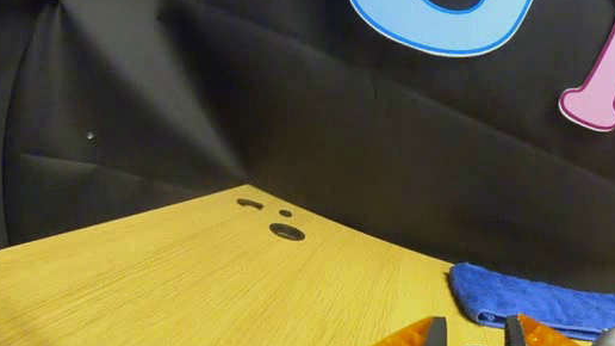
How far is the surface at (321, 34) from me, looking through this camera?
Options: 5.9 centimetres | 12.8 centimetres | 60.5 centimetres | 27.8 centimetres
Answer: 60.5 centimetres
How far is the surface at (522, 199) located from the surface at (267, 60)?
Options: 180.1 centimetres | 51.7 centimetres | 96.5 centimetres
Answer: 51.7 centimetres
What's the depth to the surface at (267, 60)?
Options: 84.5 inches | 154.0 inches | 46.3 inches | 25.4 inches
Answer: 25.4 inches
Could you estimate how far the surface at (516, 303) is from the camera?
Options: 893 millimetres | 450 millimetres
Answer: 450 millimetres
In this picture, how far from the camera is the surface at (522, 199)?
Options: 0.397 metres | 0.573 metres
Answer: 0.573 metres
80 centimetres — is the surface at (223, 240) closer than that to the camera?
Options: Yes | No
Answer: Yes
